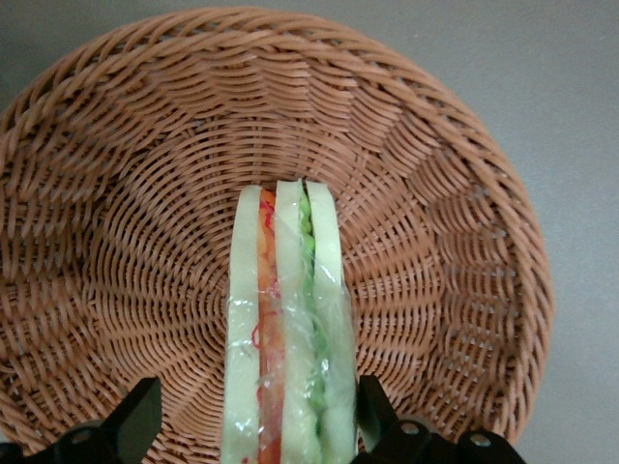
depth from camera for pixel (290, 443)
Its depth is about 0.128 m.
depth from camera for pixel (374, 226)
Its depth is about 0.204 m.
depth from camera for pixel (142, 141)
Its depth is about 0.201 m.
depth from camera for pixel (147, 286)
Its depth is about 0.223 m.
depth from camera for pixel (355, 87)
Its depth is about 0.164 m.
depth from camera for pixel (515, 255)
Its depth is about 0.167 m.
